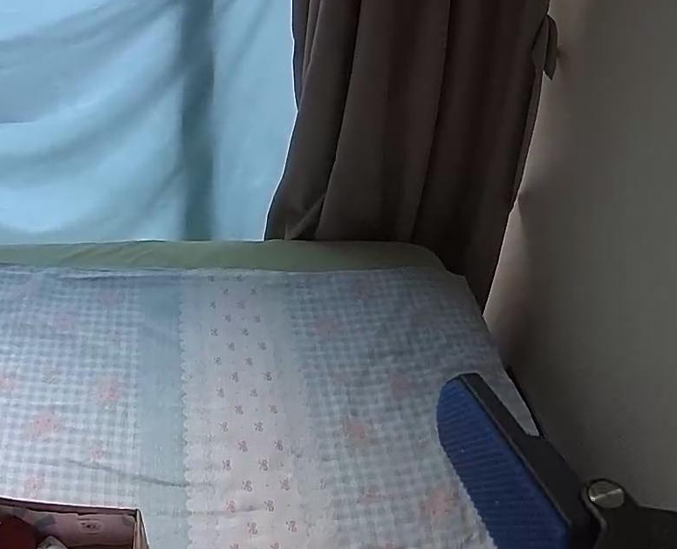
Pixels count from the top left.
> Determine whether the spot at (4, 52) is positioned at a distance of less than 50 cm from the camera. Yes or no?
No.
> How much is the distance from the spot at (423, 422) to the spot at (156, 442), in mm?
378 mm.
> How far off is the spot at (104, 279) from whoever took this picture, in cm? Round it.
88 cm.
